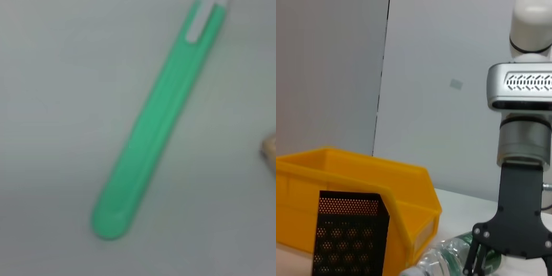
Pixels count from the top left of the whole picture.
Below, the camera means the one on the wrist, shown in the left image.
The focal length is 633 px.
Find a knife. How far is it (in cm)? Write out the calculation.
Pixel: (158, 125)
Edges: (145, 105), (177, 120)
Apparent size = √((177 - 145)² + (120 - 105)²) = 35 px
True size ≈ 1.5 cm
Distance from the camera = focal length · true size / apparent size = 633 · 1.5 / 35 = 27.1 cm
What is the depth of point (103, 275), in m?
0.245
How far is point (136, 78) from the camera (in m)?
0.289
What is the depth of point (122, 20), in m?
0.308
